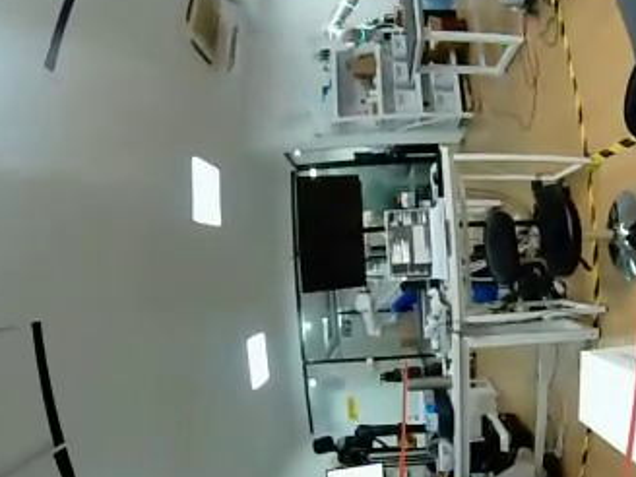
Question: Camera-to-spot at pixel (286, 200) range?
a: 1.71 meters
b: 2.61 meters
c: 3.99 meters
d: 6.09 meters
Answer: d

Question: which of the spot at pixel (220, 280) and the spot at pixel (516, 101) does the camera see from farther away
a: the spot at pixel (220, 280)
b: the spot at pixel (516, 101)
Answer: a

Question: Please give distance of the spot at pixel (253, 192) from the spot at pixel (619, 26).
a: 13.66 meters
b: 7.66 meters
c: 4.29 meters
Answer: c

Question: distance camera the spot at pixel (493, 450)
a: 26.57 meters
b: 12.22 meters
c: 5.62 meters
d: 2.58 meters
Answer: d

Question: Could you work out the distance between the spot at pixel (516, 101) and the spot at pixel (493, 450)?
a: 2.67 meters
b: 1.25 meters
Answer: a

Question: I'd like the distance from the camera to the spot at pixel (253, 192).
a: 5.01 meters
b: 2.76 meters
c: 1.52 meters
Answer: a

Question: In this picture, how far from the camera is the spot at pixel (619, 26)?
a: 0.57 meters
b: 0.83 meters
c: 1.21 meters
Answer: c

